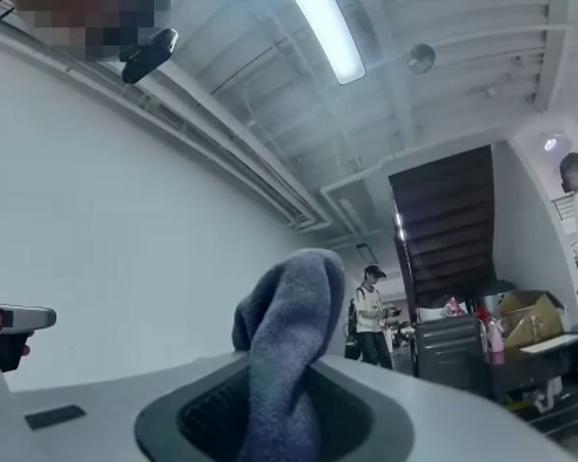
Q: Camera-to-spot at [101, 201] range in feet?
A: 3
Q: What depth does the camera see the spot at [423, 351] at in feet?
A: 4
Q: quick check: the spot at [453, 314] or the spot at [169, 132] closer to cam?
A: spot at [169, 132]
